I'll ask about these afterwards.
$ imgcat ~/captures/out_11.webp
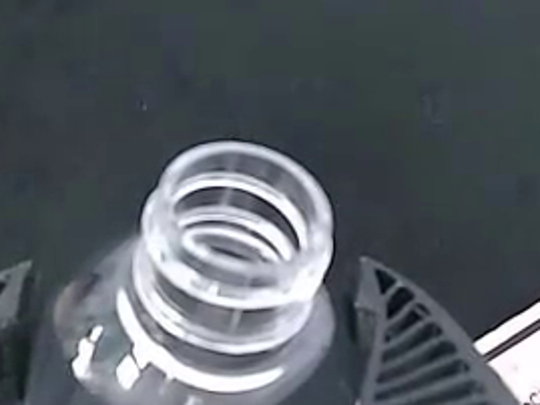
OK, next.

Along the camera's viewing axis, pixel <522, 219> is 277mm out.
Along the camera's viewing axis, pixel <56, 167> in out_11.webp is 247mm out.
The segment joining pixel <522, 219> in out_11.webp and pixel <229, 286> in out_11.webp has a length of 189mm.
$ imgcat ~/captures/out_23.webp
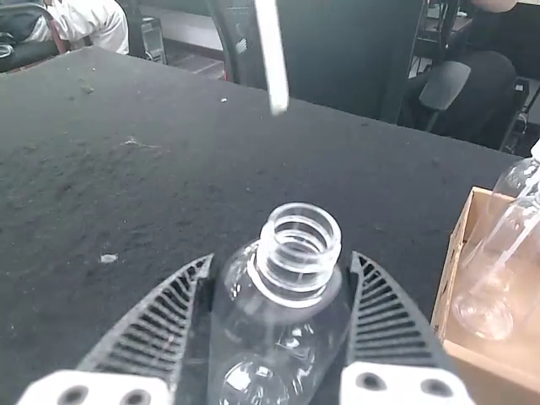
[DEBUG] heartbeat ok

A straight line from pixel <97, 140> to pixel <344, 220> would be 292mm long.
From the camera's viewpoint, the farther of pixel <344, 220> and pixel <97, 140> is pixel <97, 140>.
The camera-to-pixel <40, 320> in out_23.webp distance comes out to 259mm.
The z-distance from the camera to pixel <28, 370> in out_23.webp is 232mm.
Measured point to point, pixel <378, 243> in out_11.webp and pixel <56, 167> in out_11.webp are 92mm apart.
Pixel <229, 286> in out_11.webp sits 104mm from the camera.
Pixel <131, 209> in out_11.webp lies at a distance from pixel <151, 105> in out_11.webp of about 33mm.
